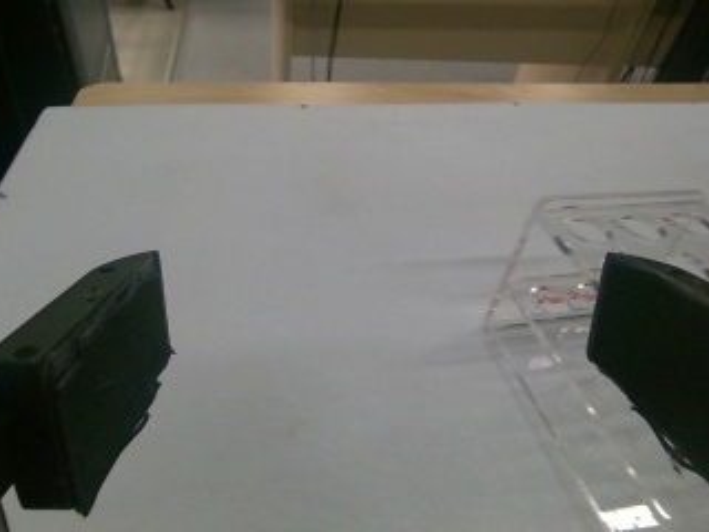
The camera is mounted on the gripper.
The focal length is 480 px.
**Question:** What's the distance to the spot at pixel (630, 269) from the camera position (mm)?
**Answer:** 91mm

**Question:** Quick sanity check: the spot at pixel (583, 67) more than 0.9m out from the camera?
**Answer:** yep

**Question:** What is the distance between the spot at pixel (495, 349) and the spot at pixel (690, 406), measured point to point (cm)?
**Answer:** 14.7cm

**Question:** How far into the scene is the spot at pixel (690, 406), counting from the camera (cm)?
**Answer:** 8.0cm

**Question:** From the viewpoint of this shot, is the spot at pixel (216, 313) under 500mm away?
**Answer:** yep

